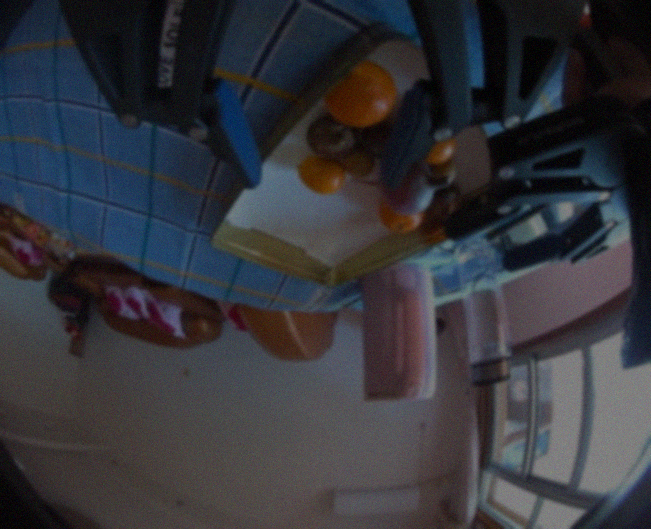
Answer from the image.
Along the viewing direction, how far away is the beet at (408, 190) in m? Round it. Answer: Roughly 0.19 m
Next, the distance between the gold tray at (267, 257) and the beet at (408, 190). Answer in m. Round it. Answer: Roughly 0.20 m
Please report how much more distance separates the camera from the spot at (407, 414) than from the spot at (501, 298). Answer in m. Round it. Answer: Roughly 1.57 m
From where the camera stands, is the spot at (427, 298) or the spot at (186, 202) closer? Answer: The spot at (186, 202)
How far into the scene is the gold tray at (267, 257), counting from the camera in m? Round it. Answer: Roughly 0.32 m
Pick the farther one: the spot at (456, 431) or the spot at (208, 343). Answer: The spot at (208, 343)
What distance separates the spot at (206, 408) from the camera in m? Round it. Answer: Roughly 2.02 m
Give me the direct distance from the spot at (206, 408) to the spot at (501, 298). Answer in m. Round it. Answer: Roughly 2.78 m
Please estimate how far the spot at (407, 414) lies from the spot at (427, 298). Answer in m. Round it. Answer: Roughly 2.16 m
